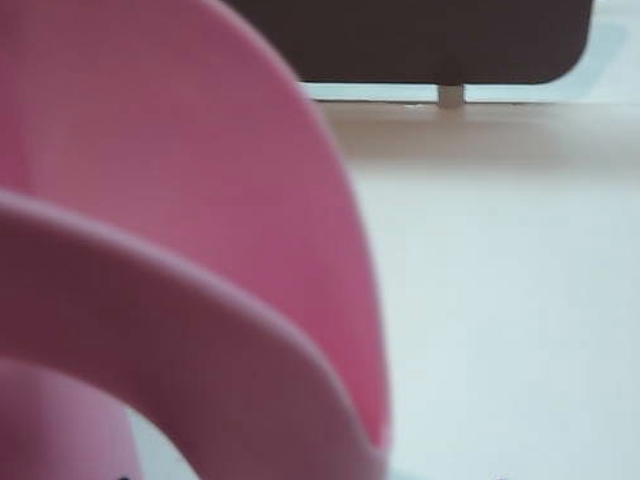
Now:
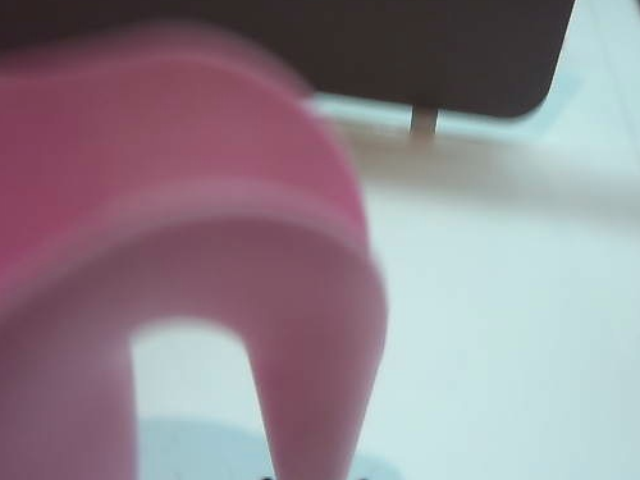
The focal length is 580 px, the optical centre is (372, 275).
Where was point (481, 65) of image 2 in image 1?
[510, 19]
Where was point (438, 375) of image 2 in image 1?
[480, 374]
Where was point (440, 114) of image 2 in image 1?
[467, 85]
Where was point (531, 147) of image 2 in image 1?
[576, 106]
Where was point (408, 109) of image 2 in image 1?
[432, 79]
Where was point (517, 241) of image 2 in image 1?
[566, 211]
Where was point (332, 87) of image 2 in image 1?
[346, 64]
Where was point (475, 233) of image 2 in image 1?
[516, 207]
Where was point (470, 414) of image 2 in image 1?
[521, 418]
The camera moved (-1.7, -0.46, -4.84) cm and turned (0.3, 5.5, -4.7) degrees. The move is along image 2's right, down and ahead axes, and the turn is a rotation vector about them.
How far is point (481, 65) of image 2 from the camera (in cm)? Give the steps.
In image 1: (510, 19)
Lens distortion: small
Without the rotation = (510, 19) rotated by (-0.3, -5.5, 4.7) degrees = (472, 37)
Shift in y = 37 - 65 = -28 px
Pixels from centre = 37 - 275 = -238 px
Depth = (focal length * move down - pixels from centre * move ahead) / shift = (580 * (-0.46) - (-238) * (-4.84)) / (-28) = (-266.8 - 1151.92) / (-28) = -1418.72 / (-28) = 50.7 cm
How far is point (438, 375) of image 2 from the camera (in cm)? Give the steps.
In image 1: (480, 374)
Lens distortion: small
Without the rotation = (480, 374) rotated by (-0.3, -5.5, 4.7) degrees = (415, 382)
Shift in x = 415 - 438 = -23 px
Pixels from centre = 415 - 372 = 43 px
Depth = (focal length * move right - pixels from centre * move ahead) / shift = (580 * (-1.7) - 43 * (-4.84)) / (-23) = (-986 - (-208.12)) / (-23) = -777.88 / (-23) = 33.8 cm
